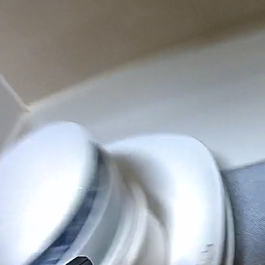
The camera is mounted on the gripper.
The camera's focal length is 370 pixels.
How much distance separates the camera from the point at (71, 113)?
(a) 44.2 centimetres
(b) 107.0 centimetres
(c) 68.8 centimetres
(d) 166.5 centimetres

(a) 44.2 centimetres

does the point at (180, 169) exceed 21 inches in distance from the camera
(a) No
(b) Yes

(a) No

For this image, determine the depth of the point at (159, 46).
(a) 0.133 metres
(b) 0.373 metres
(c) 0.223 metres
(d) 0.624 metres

(b) 0.373 metres

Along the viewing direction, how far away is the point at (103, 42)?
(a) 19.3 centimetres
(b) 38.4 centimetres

(b) 38.4 centimetres

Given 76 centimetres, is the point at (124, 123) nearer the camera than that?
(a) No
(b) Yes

(b) Yes

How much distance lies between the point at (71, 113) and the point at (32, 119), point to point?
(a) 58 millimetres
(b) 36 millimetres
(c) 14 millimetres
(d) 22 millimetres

(a) 58 millimetres

